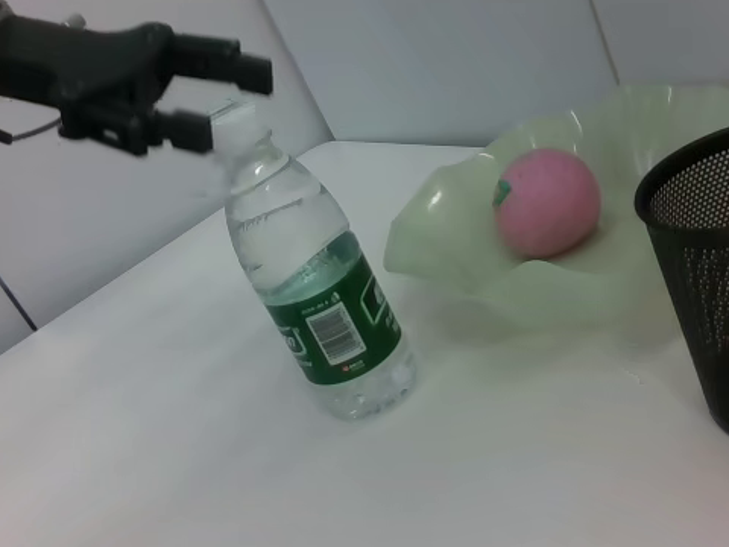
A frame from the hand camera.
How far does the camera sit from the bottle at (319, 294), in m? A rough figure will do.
Roughly 0.46 m

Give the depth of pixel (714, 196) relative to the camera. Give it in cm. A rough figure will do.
Roughly 38 cm

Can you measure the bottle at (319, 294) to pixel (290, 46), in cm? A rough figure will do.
Roughly 54 cm

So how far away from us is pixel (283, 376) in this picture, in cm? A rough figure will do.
Roughly 59 cm

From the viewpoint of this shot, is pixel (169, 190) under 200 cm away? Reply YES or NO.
YES

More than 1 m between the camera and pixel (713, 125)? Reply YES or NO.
NO

